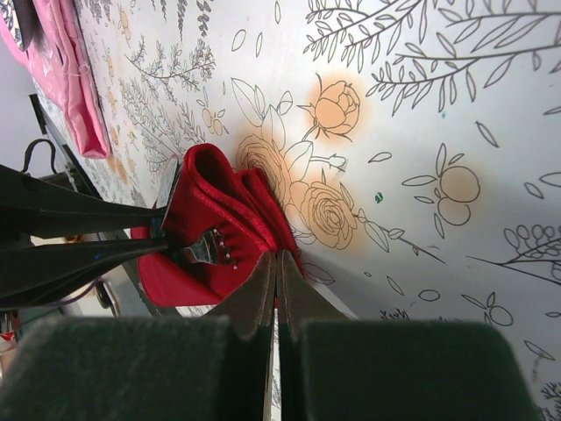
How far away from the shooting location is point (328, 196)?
12.6 cm

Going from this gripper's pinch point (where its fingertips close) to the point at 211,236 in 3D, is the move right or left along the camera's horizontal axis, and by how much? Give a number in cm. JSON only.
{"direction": "left", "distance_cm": 3.7}

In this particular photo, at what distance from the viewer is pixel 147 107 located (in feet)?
0.780

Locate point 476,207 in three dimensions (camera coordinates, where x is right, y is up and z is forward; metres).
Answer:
(0.049, 0.002, 0.086)

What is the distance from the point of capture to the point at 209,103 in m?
0.171

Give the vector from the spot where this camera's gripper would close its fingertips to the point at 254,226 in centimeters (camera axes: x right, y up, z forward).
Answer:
(-1.0, 1.4, 0.3)

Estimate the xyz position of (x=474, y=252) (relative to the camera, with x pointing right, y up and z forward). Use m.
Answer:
(0.051, -0.010, 0.090)

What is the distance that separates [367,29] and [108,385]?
0.098m

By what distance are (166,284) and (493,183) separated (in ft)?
0.669

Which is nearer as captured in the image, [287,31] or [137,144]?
[287,31]

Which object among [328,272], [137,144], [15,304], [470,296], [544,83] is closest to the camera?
[544,83]

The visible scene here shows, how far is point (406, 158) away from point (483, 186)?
2.1 centimetres

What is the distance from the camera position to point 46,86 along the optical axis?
18.51 inches

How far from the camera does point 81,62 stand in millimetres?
307

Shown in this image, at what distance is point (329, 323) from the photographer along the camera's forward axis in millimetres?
34

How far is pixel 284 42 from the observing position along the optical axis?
117mm

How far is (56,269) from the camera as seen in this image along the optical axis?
6.38 inches

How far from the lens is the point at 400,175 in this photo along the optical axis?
10.0 centimetres

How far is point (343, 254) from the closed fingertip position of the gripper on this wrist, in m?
0.031

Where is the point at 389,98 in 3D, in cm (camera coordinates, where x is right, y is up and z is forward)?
(3.0, 3.2, 9.4)

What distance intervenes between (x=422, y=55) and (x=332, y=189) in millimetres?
53

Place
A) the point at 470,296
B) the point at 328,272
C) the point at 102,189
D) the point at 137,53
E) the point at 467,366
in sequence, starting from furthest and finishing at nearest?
the point at 102,189 > the point at 137,53 > the point at 328,272 > the point at 470,296 > the point at 467,366

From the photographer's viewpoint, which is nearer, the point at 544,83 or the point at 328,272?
the point at 544,83

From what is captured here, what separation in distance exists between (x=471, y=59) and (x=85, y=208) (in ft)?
0.599

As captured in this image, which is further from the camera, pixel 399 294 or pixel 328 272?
pixel 328 272

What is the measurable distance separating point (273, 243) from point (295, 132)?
0.157 ft

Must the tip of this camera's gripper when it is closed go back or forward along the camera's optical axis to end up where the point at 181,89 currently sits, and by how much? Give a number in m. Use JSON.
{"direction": "forward", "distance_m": 0.039}
